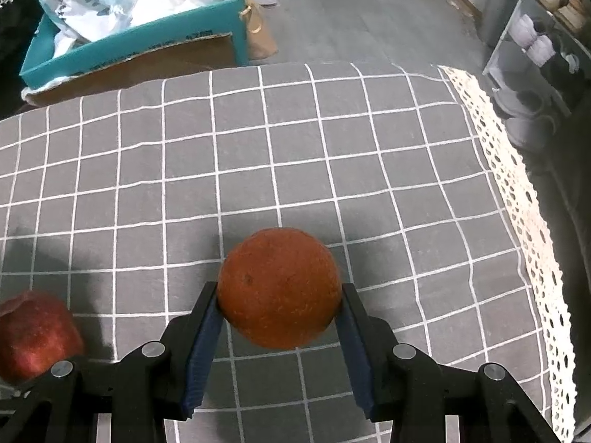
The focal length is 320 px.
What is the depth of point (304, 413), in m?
0.16
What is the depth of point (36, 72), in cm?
31.8
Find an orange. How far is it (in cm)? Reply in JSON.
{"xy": [279, 289], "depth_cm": 9.3}
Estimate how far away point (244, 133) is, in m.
0.23
